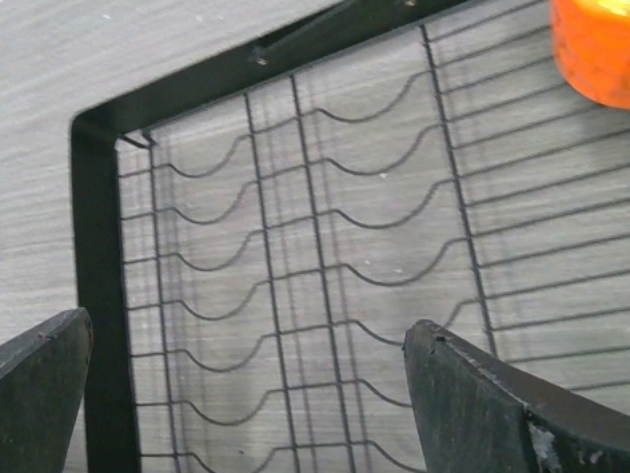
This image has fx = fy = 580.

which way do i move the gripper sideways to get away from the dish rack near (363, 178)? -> Left.
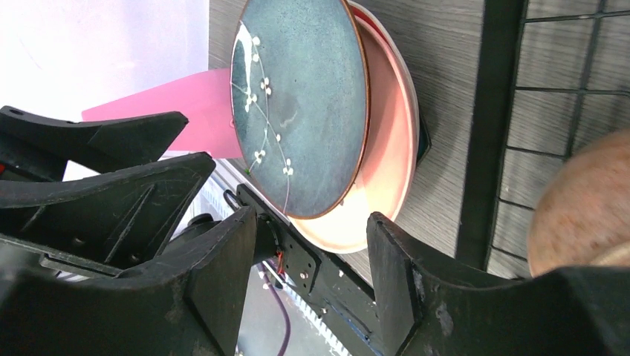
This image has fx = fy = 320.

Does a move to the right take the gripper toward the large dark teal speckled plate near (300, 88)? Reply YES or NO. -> NO.
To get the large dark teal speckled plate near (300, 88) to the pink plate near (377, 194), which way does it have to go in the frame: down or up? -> Down.
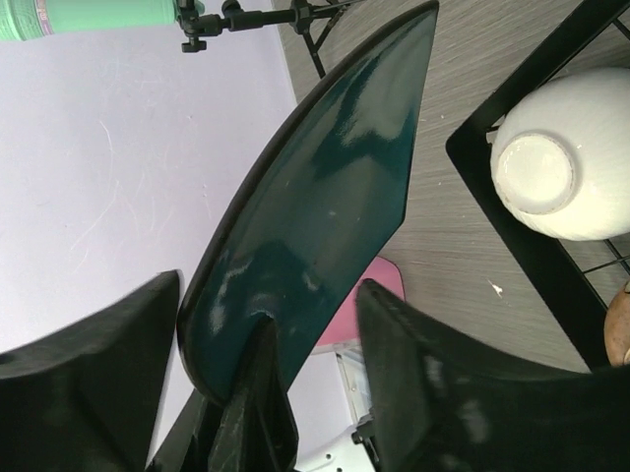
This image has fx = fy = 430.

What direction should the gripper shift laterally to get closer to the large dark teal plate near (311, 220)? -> Right.
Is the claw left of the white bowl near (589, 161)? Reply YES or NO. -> YES.
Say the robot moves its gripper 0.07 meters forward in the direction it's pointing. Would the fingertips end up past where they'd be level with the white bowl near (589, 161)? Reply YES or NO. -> NO.
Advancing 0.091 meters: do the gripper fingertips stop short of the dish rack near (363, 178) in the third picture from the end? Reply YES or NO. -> YES.
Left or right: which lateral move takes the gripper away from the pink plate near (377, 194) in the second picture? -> Left.
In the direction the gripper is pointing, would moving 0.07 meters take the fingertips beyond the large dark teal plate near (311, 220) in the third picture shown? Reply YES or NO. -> YES.
